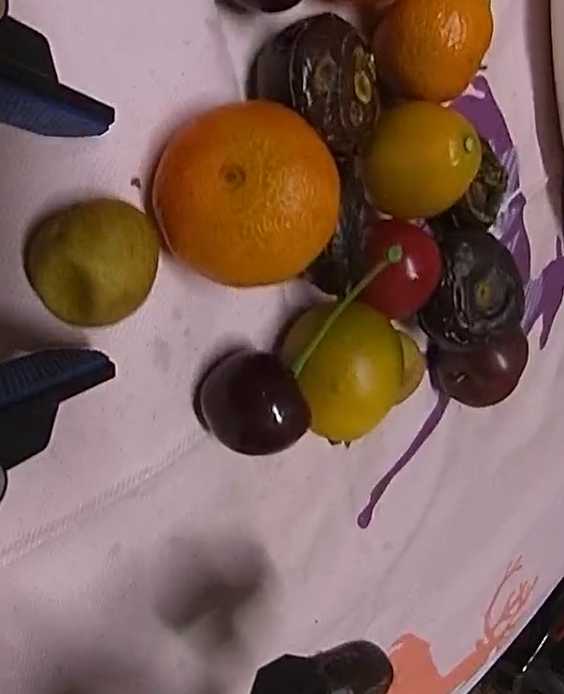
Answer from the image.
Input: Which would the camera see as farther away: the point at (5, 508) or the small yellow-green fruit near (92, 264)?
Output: the point at (5, 508)
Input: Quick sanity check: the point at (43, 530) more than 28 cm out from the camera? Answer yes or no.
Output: no
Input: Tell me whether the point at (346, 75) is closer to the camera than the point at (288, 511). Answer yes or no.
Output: yes
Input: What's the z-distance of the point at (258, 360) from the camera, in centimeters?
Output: about 15.2 cm
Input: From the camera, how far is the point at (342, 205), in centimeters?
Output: about 14.2 cm
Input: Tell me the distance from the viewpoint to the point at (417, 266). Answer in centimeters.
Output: about 17.0 cm
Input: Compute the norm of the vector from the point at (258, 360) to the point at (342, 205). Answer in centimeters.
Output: about 4.6 cm
